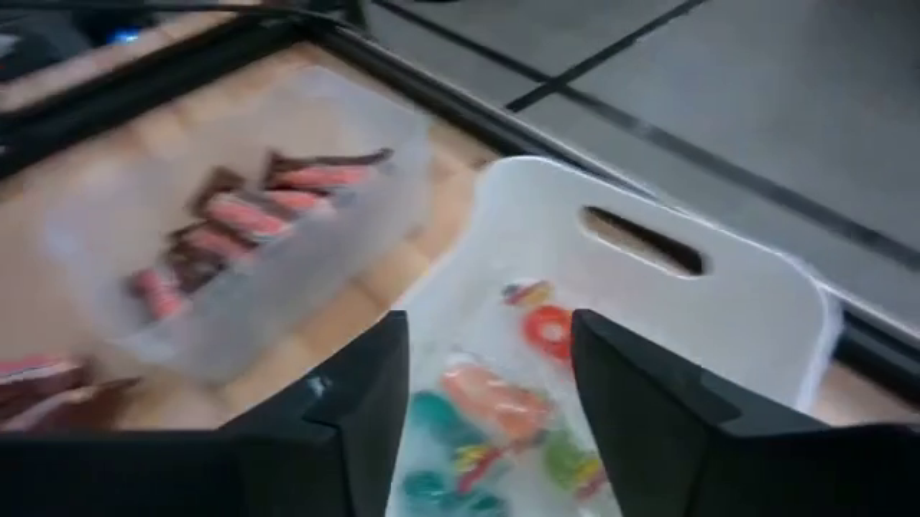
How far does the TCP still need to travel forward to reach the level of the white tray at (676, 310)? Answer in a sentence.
Only counting the approach direction, the white tray at (676, 310) is forward of the fingertip plane by 9.0 centimetres.

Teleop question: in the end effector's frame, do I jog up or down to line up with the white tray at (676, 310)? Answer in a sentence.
In the tool frame, pointing straight at the white tray at (676, 310) requires the gripper to move down.

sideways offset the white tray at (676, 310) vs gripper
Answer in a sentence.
The TCP must translate sideways to align with the white tray at (676, 310), by 8.6 centimetres to the right.

